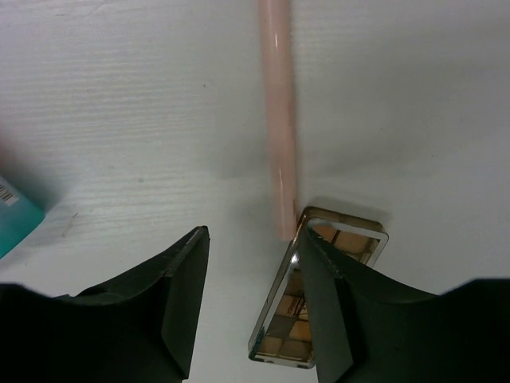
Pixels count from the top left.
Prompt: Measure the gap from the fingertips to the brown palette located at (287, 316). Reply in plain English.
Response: Distance from the fingertips to the brown palette located at (287, 316): 3.7 in.

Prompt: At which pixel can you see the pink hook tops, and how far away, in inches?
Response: I can't see the pink hook tops here.

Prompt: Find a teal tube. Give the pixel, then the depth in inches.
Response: (16, 215), 5.9 in

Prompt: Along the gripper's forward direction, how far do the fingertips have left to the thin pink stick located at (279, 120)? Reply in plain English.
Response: The approach depth from the fingertips to the thin pink stick located at (279, 120) is about 1.8 in.

